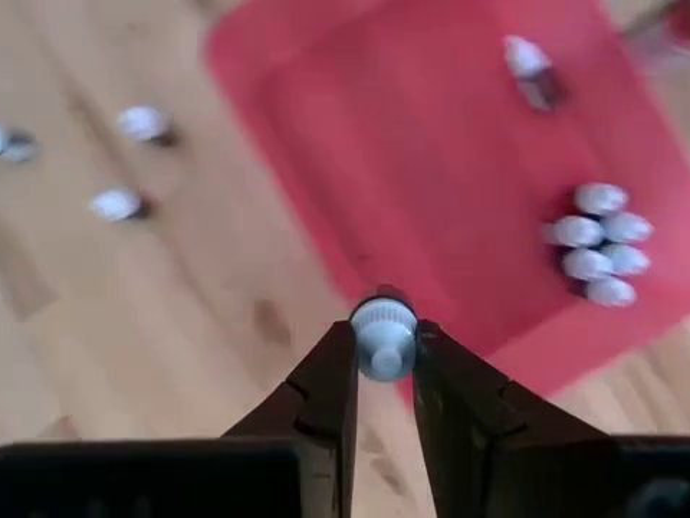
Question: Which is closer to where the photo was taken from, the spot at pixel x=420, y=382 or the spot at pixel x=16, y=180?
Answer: the spot at pixel x=420, y=382

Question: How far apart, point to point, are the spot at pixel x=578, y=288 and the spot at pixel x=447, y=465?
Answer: 10.2 inches

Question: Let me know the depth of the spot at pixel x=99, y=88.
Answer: 12.1 inches

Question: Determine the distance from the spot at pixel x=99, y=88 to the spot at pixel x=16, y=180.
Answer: 3.4 inches

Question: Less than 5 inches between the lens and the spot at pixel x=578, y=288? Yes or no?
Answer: no

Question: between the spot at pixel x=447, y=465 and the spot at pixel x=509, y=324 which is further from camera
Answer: the spot at pixel x=509, y=324

